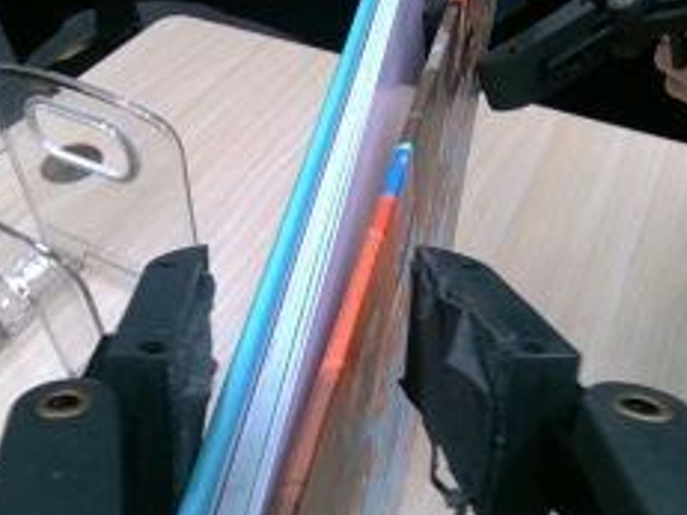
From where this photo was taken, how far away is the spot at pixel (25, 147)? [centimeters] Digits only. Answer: 36.9
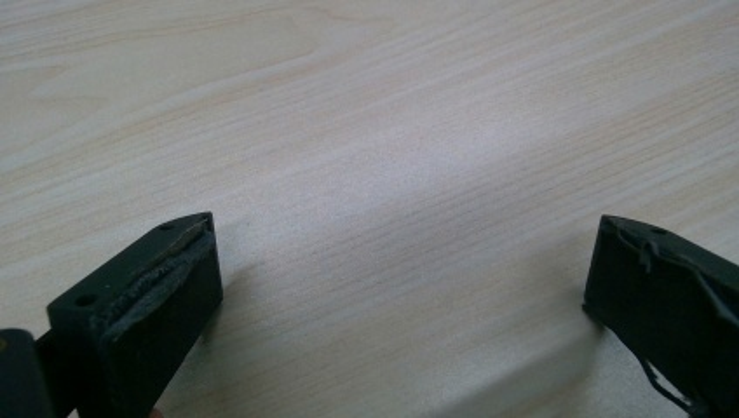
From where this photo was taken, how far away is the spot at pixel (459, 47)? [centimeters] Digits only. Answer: 13.7
